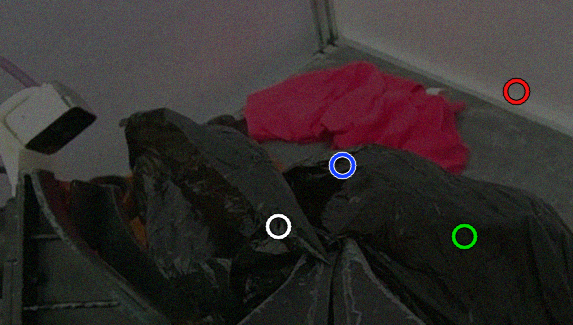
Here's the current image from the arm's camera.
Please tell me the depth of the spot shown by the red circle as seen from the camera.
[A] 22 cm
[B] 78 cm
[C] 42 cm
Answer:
[B]
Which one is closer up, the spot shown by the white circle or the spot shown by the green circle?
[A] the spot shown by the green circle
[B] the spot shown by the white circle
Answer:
[B]
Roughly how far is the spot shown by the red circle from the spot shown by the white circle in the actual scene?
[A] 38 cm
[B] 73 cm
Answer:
[B]
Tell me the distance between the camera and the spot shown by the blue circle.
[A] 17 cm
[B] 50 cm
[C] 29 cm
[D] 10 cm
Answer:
[A]
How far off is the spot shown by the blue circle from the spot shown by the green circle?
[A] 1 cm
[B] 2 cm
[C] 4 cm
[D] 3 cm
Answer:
[C]
